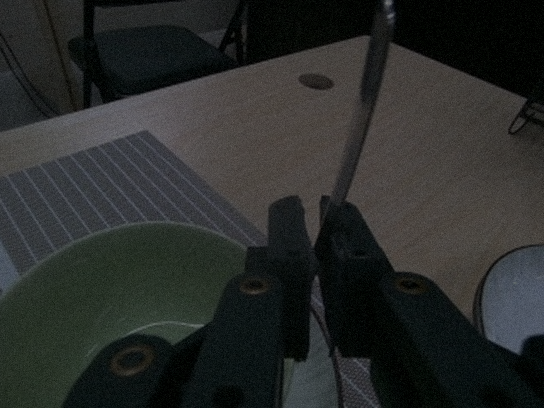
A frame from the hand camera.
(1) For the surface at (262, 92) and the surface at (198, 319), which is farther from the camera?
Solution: The surface at (262, 92)
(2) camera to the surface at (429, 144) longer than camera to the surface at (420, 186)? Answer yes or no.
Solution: Yes
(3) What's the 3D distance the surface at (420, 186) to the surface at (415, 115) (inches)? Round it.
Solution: 6 inches
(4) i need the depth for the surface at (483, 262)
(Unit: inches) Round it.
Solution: 12 inches
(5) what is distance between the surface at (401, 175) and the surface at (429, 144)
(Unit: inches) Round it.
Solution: 3 inches
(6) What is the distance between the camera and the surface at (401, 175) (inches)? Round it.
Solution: 14 inches
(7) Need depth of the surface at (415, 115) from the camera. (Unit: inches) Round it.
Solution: 18 inches
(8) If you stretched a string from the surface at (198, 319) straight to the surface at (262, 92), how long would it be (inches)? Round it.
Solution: 13 inches
